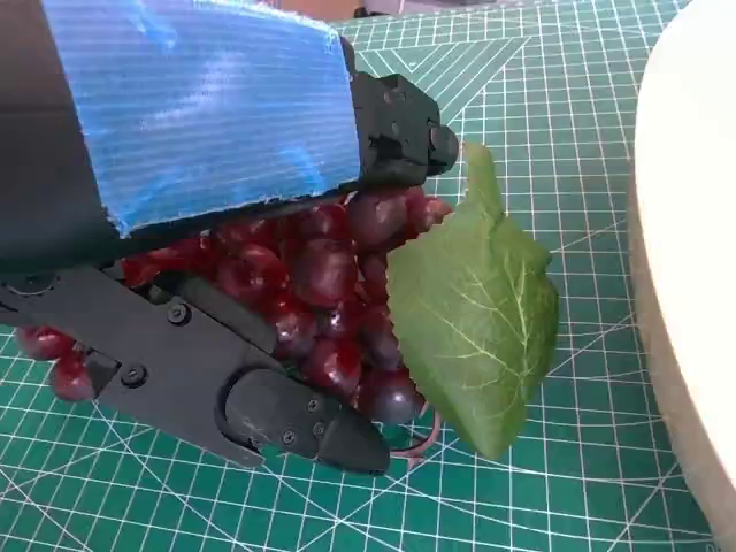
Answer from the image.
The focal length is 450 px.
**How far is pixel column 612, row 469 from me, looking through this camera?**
12.7 cm.

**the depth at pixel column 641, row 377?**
14.0 cm.

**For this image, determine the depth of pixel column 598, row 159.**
19.5 cm.

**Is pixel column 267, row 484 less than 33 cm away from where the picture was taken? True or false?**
True.

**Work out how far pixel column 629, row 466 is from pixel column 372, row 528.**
7.5 cm.

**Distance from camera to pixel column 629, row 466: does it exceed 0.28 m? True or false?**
False.

